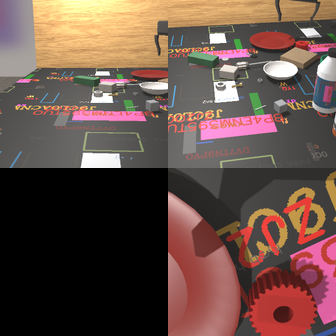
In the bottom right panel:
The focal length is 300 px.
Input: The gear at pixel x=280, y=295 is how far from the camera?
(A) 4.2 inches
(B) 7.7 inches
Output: B
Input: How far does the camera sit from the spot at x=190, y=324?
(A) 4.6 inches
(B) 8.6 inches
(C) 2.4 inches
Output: B
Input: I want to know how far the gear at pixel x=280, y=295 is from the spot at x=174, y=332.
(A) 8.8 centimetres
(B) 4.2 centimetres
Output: A
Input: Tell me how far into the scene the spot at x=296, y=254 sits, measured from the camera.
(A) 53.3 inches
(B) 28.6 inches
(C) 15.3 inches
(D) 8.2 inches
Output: D
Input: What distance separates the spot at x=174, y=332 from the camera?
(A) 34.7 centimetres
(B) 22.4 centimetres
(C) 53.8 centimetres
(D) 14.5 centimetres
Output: B
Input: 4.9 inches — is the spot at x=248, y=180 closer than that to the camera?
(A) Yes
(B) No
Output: B
